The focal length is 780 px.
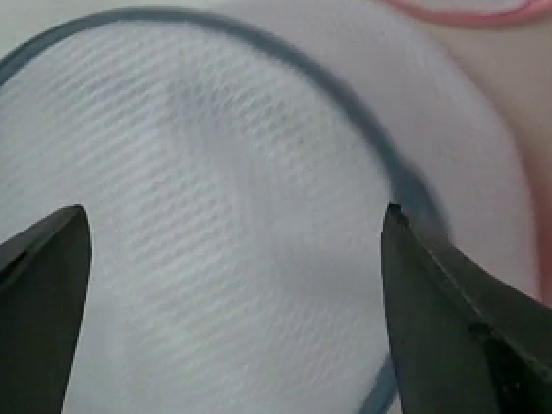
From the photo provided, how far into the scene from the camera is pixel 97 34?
0.231 meters

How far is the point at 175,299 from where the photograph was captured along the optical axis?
0.224 m

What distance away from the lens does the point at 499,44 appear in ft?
1.048

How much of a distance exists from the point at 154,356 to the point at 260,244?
0.150ft

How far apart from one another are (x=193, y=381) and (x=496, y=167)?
0.551ft

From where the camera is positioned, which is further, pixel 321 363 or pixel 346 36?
pixel 346 36

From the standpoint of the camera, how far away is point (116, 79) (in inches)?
8.94

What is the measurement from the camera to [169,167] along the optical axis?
0.728 feet

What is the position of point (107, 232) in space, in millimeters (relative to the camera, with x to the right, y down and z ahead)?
(-50, 7, 227)

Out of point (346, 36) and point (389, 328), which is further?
point (346, 36)

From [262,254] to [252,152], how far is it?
2.9 centimetres

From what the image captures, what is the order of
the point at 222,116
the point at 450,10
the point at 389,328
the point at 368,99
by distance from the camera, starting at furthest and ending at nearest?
the point at 368,99 > the point at 450,10 > the point at 222,116 > the point at 389,328

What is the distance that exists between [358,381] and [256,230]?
2.05 inches

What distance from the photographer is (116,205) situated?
22.6 cm

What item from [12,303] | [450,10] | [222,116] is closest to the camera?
[12,303]

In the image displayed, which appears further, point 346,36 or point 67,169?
point 346,36

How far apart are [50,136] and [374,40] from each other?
154 millimetres

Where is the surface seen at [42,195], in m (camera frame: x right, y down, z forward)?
(-0.073, -0.004, 0.239)

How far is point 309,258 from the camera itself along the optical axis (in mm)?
222

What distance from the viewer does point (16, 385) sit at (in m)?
0.109

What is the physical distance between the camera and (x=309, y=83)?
0.219 m

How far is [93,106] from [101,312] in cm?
6.1

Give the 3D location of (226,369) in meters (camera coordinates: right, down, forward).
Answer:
(-0.014, 0.046, 0.227)
